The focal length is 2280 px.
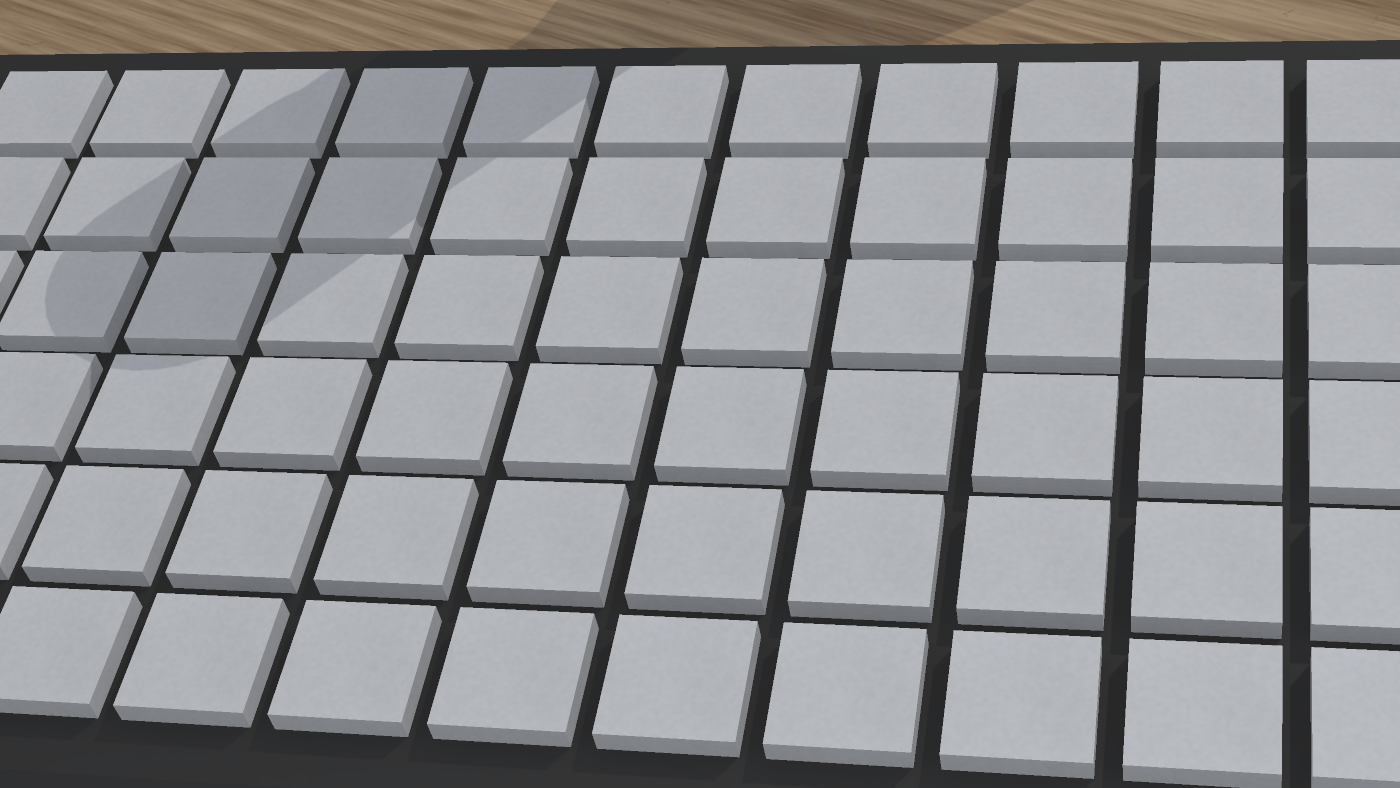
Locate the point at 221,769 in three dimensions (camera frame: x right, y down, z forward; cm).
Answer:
(-5.4, 4.2, 25.7)

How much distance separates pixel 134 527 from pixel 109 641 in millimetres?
17

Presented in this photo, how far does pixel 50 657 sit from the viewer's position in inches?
10.53

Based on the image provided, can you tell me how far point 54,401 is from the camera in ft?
0.971

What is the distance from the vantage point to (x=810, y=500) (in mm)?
266

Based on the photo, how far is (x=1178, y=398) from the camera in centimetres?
26.7

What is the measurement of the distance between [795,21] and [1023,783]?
0.150 metres

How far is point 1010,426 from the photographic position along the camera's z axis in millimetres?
268

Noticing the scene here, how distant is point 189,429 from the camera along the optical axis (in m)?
0.289

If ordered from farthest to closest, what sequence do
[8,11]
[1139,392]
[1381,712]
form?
1. [8,11]
2. [1139,392]
3. [1381,712]

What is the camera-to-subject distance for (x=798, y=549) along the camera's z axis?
26.1cm

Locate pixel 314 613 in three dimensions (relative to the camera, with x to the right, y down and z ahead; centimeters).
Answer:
(-4.5, 2.6, 26.6)

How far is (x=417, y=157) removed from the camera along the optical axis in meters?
0.317

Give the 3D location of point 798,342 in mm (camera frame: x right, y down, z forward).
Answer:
(12, -6, 283)

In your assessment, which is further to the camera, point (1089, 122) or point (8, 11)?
point (8, 11)

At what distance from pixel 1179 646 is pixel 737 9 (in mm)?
148

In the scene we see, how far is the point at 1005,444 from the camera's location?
0.267 metres

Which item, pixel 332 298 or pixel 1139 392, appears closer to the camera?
pixel 1139 392

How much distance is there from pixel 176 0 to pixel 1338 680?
0.754ft

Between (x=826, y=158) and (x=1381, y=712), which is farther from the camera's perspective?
(x=826, y=158)

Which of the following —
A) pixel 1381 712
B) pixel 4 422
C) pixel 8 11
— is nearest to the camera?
pixel 1381 712

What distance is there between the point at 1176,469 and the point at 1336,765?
0.138 feet

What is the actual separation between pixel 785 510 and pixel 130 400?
88 millimetres
